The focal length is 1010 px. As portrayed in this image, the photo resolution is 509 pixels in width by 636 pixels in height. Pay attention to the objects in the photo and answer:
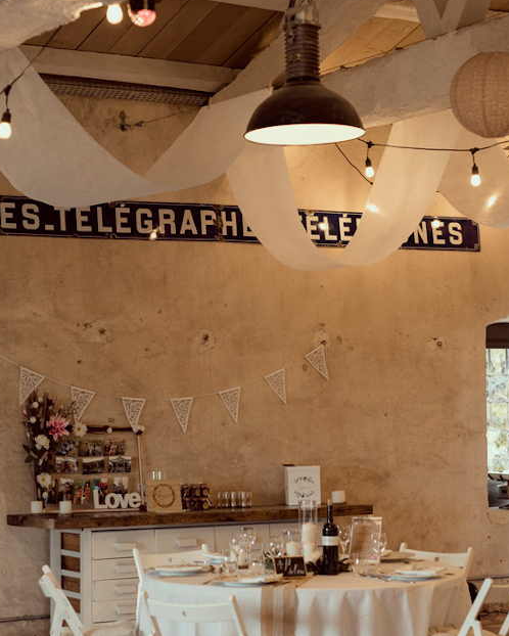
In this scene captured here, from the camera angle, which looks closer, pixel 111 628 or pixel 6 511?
pixel 111 628

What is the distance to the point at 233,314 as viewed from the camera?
727 centimetres

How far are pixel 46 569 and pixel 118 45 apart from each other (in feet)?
12.0

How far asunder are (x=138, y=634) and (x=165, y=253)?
312 centimetres

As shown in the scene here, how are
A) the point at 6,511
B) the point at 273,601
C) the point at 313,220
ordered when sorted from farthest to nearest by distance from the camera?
1. the point at 313,220
2. the point at 6,511
3. the point at 273,601

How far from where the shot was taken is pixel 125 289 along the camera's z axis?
697 centimetres

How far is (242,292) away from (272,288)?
0.78 ft

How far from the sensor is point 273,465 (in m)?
7.29

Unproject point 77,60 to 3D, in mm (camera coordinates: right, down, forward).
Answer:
(-1177, -1706, 6684)

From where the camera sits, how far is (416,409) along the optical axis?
781 centimetres

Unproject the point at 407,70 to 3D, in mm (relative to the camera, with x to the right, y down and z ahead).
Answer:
(825, -1340, 5528)

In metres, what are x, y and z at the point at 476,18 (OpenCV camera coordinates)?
(1.12, -1.50, 5.17)

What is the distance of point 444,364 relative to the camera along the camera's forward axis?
26.1 ft

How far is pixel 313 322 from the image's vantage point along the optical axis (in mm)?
7517

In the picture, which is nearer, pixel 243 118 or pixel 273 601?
pixel 273 601

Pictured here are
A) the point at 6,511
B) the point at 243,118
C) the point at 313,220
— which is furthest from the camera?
the point at 313,220

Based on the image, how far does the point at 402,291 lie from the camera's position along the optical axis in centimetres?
786

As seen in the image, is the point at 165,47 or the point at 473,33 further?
the point at 165,47

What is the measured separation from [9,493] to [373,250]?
2.82 m

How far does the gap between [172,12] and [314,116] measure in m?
3.40

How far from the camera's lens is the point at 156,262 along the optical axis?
23.3ft

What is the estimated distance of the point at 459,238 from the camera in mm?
8123

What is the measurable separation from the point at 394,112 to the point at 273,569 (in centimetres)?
260
